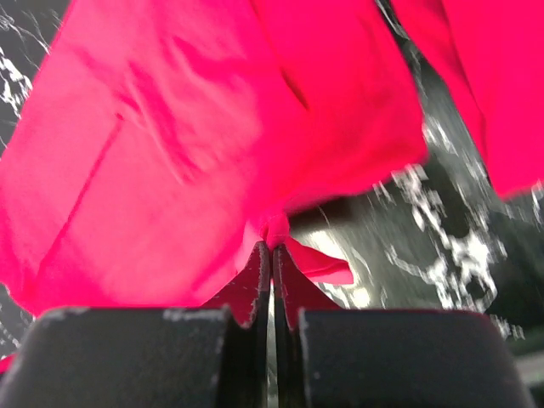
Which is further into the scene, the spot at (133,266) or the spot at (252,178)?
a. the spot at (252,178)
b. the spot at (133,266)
b
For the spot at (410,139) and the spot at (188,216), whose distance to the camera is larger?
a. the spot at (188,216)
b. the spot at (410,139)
a
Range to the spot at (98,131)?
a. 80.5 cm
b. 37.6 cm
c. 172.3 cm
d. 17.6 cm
b
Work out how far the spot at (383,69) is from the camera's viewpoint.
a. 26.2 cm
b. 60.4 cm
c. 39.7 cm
a
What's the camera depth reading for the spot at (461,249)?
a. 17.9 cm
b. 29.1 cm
b
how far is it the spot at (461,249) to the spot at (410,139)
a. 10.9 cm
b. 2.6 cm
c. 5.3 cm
a
